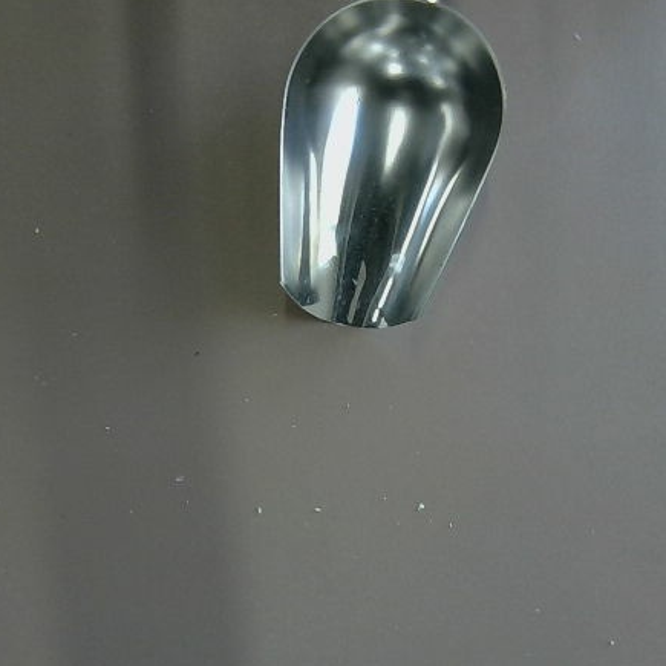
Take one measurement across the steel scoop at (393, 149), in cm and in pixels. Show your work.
True size ≈ 9.5 cm
Opposite edges: (280, 146), (494, 153)
Size in pixels = √((494 − 280)² + (153 − 146)²) = 214 px
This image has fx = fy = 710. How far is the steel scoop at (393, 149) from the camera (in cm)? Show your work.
Distance from the camera = focal length × true size ÷ size in pixels = 710 × 9.5 ÷ 214 = 31.5 cm
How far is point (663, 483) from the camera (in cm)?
36.0
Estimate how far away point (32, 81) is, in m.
0.341
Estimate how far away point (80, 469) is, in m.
0.348
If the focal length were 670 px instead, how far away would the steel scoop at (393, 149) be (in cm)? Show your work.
Distance from the camera = focal length × true size ÷ size in pixels = 670 × 9.5 ÷ 214 = 29.7 cm
